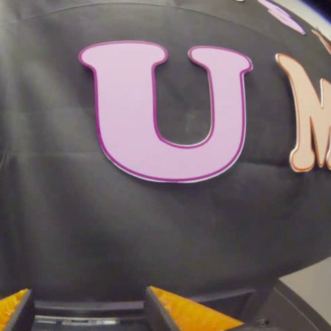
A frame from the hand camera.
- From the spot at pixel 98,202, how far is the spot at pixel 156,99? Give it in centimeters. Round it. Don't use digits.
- Twenty-three centimetres.
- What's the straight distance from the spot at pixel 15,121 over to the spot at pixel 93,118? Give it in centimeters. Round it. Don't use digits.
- Thirteen centimetres.
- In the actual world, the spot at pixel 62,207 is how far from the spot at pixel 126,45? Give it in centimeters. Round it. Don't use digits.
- Thirty-five centimetres.
